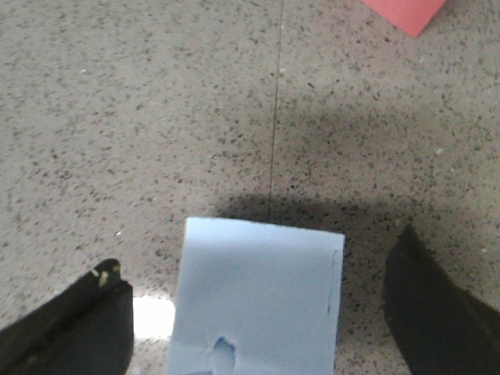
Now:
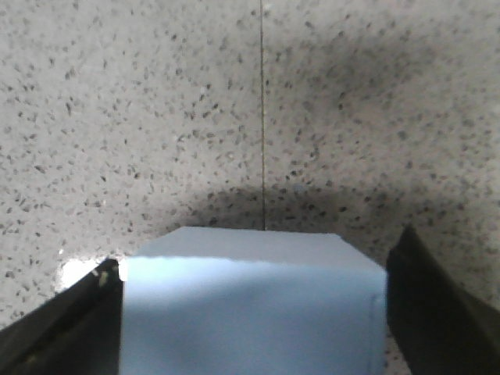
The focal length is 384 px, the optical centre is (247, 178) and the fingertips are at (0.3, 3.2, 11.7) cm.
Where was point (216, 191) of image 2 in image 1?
[236, 196]
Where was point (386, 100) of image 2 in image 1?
[360, 140]
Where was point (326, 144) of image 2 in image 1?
[316, 168]
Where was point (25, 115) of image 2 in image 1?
[104, 133]
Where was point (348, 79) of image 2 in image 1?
[334, 124]
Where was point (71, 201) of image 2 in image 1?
[131, 196]
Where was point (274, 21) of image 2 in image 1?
[286, 80]
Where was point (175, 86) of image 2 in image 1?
[213, 120]
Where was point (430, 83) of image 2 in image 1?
[392, 130]
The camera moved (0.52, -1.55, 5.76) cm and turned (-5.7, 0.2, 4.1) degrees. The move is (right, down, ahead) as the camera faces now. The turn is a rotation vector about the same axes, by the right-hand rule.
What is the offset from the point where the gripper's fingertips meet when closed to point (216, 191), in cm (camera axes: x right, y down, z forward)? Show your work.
Same point in image 1: (236, 196)
Lens distortion: small
Corrected for the turn = (236, 196) rotated by (5.7, -0.2, -4.1) degrees = (235, 159)
Disparity in y = 159 - 191 = -32 px
Pixels from centre = 159 - 178 = -19 px
Depth = (focal length · move down - pixels from centre · move ahead) / disparity = (384 · (-1.55) - (-19) · 5.76) / (-32) = (-595.2 - (-109.44)) / (-32) = -485.76 / (-32) = 15.2 cm
Right of the camera = (x - centre x) · depth / focal length = (216 - 247) · 15.2 / 384 = -1.2 cm
Down from the camera = (y - centre y) · depth / focal length = (191 - 178) · 15.2 / 384 = 0.5 cm
From the fingertips = (right, down, depth) - fingertips = (-1.2, 0.5, 15.2) - (0.3, 3.2, 11.7) = (-1.5, -2.7, 3.5) cm
Between the fingers? no
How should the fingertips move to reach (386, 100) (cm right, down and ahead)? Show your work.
Same point in image 1: (360, 140)
Lens distortion: small
Corrected for the turn = (360, 140) rotated by (5.7, -0.2, -4.1) degrees = (356, 93)
Disparity in x = 356 - 386 = -30 px
Pixels from centre = 356 - 247 = 109 px
Depth = (focal length · move right - pixels from centre · move ahead) / disparity = (384 · 0.52 - 109 · 5.76) / (-30) = (199.68 - 627.84) / (-30) = -428.16 / (-30) = 14.3 cm
Right of the camera = (x - centre x) · depth / focal length = (386 - 247) · 14.3 / 384 = 5.2 cm
Down from the camera = (y - centre y) · depth / focal length = (100 - 178) · 14.3 / 384 = -2.9 cm
From the fingertips = (right, down, depth) - fingertips = (5.2, -2.9, 14.3) - (0.3, 3.2, 11.7) = (4.9, -6.1, 2.6) cm
Between the fingers? no
